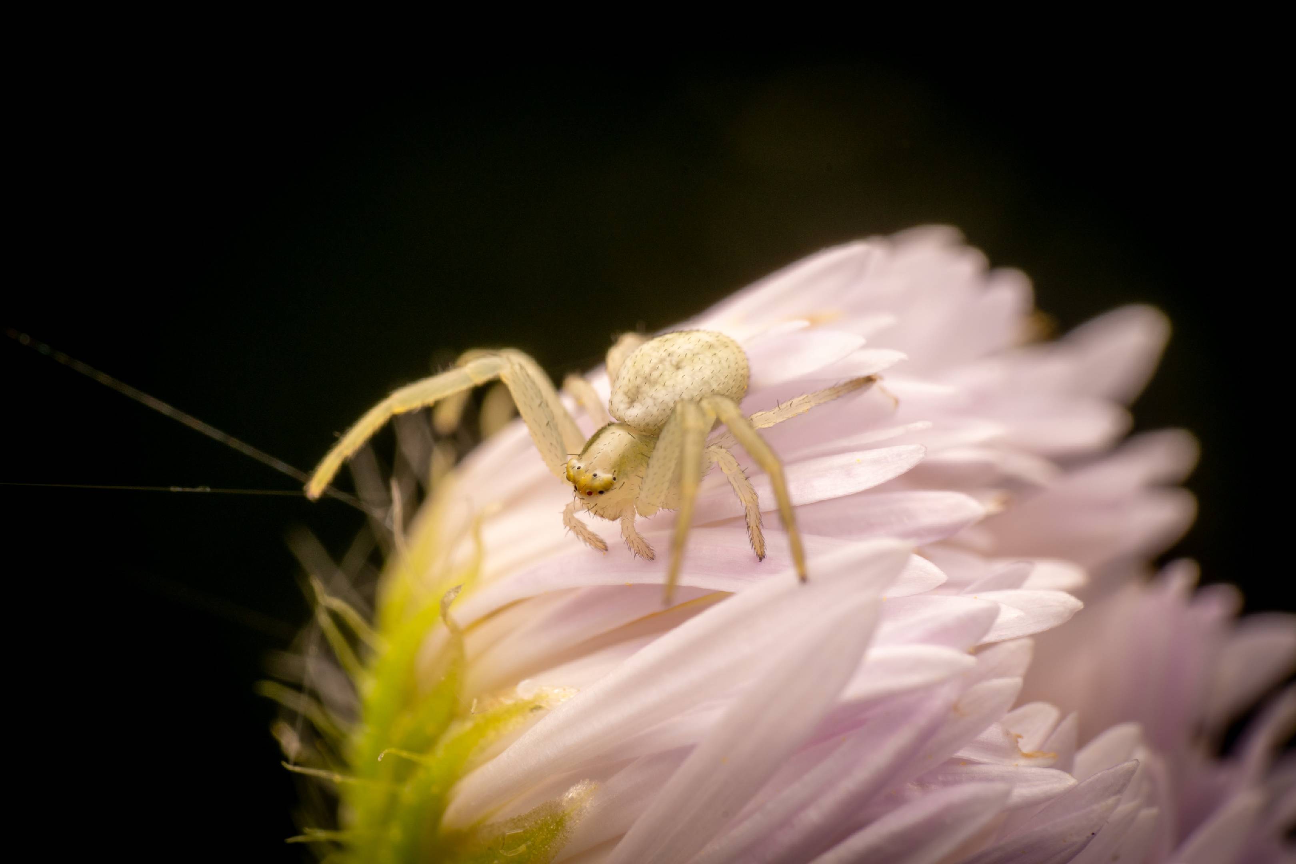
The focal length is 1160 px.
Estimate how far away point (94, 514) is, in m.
0.044
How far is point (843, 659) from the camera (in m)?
0.024
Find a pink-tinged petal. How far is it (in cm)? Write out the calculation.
Pixel: (674, 673)
Endpoints: (445, 816), (900, 544)
Span in the image = √((900 - 445)² + (816 - 544)²) = 530 px
Real span ≈ 1.2 cm
Distance from the camera = focal length × real span / span in the image = 1160 × 1.2 / 530 = 2.6 cm
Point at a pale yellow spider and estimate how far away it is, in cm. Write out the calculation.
Pixel: (637, 439)
Endpoints: (368, 412), (866, 385)
Span in the image = √((866 - 368)² + (412 - 385)²) = 499 px
Real span ≈ 1.4 cm
Distance from the camera = focal length × real span / span in the image = 1160 × 1.4 / 499 = 3.3 cm
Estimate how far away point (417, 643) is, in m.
0.032
